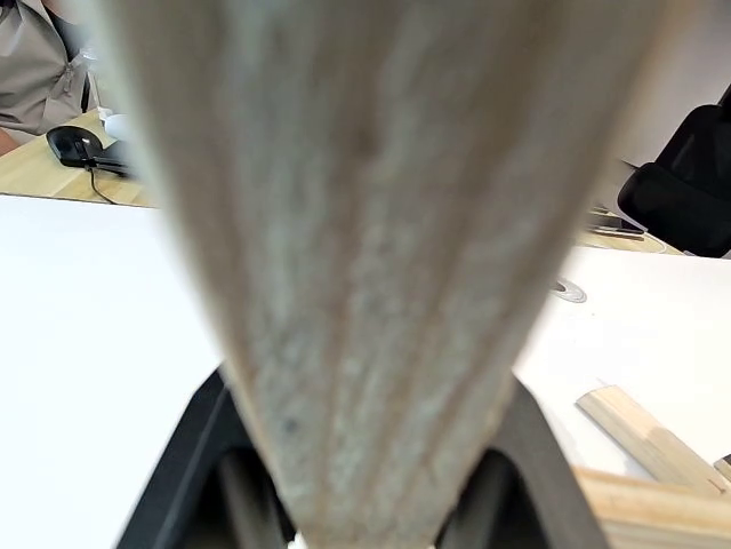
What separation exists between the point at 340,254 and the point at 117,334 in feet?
1.000

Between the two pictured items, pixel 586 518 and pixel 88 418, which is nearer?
pixel 586 518

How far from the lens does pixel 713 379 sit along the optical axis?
14.90 inches

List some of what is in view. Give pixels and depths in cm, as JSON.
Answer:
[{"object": "held leg", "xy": [366, 229], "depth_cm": 4.0}]

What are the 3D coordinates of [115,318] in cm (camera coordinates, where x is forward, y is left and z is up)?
(28.7, 20.4, -2.9)

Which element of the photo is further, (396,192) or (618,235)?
(618,235)

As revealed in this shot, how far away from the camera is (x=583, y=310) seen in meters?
0.442

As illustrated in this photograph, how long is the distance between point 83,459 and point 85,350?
0.294 feet

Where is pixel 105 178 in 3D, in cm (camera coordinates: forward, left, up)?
(49.1, 36.4, 14.7)

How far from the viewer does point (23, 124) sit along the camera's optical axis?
0.723 meters

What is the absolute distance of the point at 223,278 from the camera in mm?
43

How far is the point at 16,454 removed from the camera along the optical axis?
19.2 cm

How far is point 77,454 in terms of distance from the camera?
0.200m

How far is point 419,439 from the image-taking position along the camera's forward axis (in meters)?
0.052

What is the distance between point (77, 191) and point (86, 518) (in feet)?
1.422

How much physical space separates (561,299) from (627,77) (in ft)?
1.587

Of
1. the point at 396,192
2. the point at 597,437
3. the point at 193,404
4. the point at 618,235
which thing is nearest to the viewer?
the point at 396,192

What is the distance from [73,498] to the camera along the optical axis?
182mm
